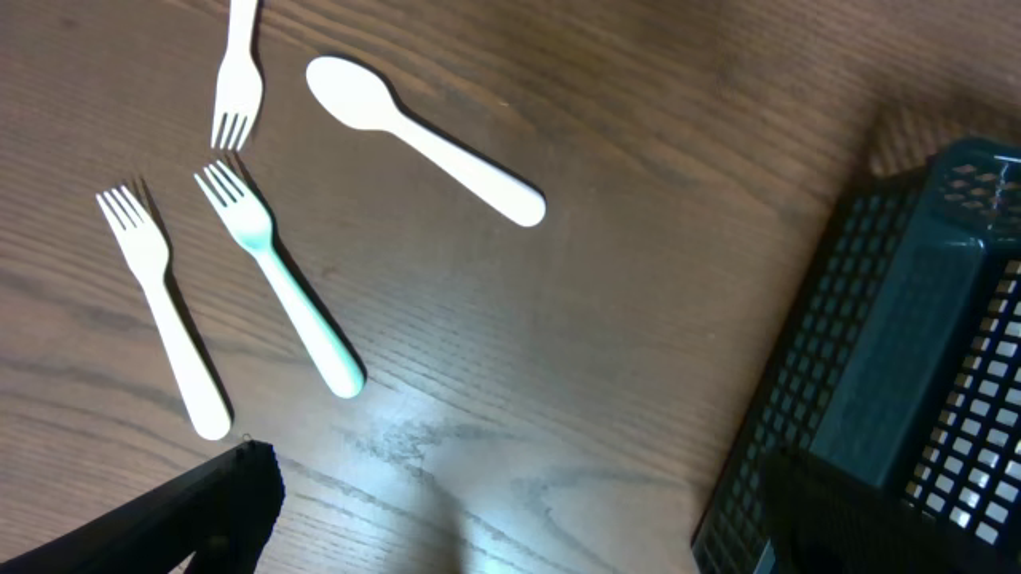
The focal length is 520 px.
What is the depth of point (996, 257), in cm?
31.6
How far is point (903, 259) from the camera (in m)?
0.240
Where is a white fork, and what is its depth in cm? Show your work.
Pixel: (136, 231)
Edge pixels: (118, 189), (223, 435)
Span in pixels = sqrt((223 - 118)**2 + (435 - 189)**2) = 267 px
Physical span ~ 16.5 cm
Depth = focal length * physical span / span in pixels = 520 * 16.5 / 267 = 32.1 cm
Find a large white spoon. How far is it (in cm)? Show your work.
Pixel: (348, 88)
Edge pixels: (309, 68), (544, 209)
Span in pixels = sqrt((544 - 309)**2 + (209 - 68)**2) = 274 px
Physical span ~ 16.3 cm
Depth = focal length * physical span / span in pixels = 520 * 16.3 / 274 = 30.9 cm
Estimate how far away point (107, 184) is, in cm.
31.3
